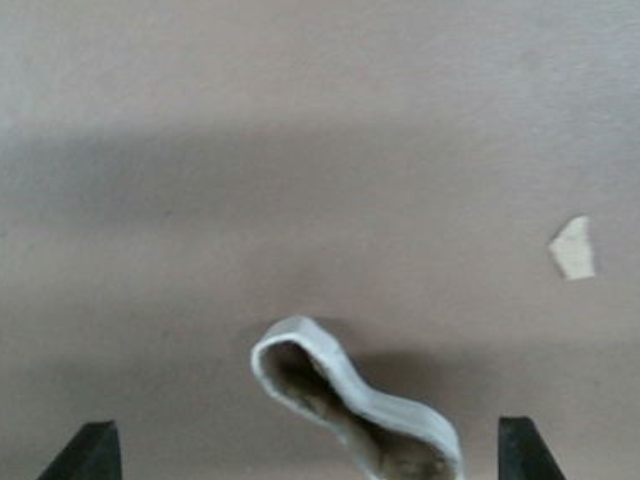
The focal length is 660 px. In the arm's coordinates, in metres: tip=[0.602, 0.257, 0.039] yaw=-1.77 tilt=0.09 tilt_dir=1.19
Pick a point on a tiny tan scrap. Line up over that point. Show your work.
Tiny tan scrap: pixel (576, 249)
Spot straight below the gripper: (326, 377)
Offset right in the picture ≈ 0.076 m
Offset up in the picture ≈ 0.039 m
Picture right, in the arm's axes = (cos(yaw), sin(yaw)) = (cos(-1.77), sin(-1.77)) = (-0.198, -0.980)
Picture up, in the arm's axes = (-sin(yaw), cos(yaw)) = (0.980, -0.198)
Move = offset right × picture right + offset up × picture up = 0.076 × (-0.198, -0.980) + 0.039 × (0.980, -0.198) = (0.023, -0.082) m
Goal = tip + move = (0.602, 0.257) + (0.023, -0.082) = (0.625, 0.175) m
Distance to move = √(0.023² + (-0.082)²) = 0.085 m
Lined up already (within 0.02 m)? 0.085 ≥ 0.02, so no
